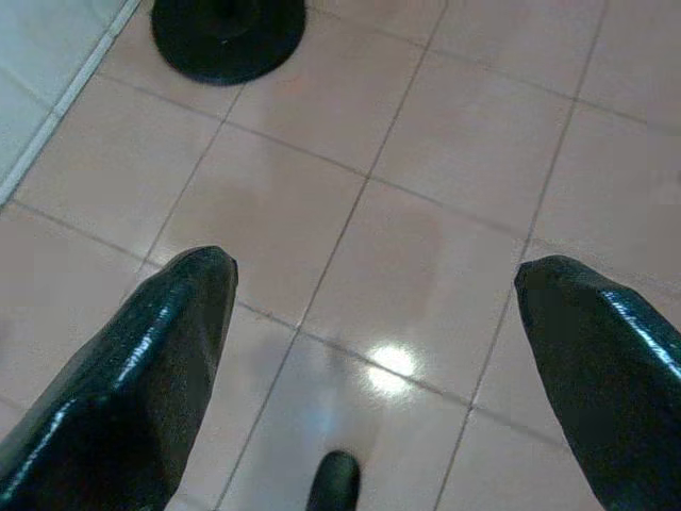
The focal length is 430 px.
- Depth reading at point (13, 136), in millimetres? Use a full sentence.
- The range from the camera to point (13, 136) is 747mm.
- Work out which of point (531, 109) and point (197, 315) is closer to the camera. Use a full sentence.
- Between point (531, 109) and point (197, 315), the lens is nearest to point (197, 315).
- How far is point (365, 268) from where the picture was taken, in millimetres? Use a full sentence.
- The distance from the camera to point (365, 268) is 704mm.
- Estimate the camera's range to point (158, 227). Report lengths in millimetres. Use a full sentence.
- Point (158, 227) lies at roughly 737mm from the camera.
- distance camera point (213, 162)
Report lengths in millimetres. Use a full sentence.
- From where the picture was taken, point (213, 162) is about 768mm away.
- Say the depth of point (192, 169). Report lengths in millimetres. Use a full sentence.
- Point (192, 169) lies at roughly 765mm from the camera.
